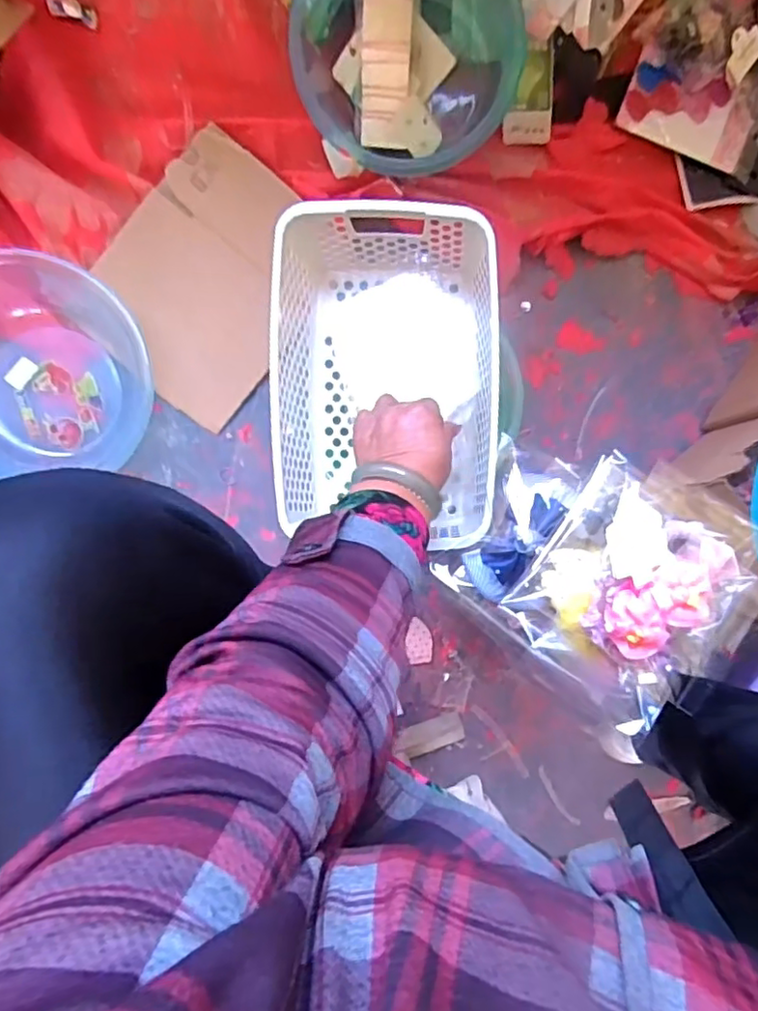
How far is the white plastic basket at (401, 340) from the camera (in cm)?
58.9
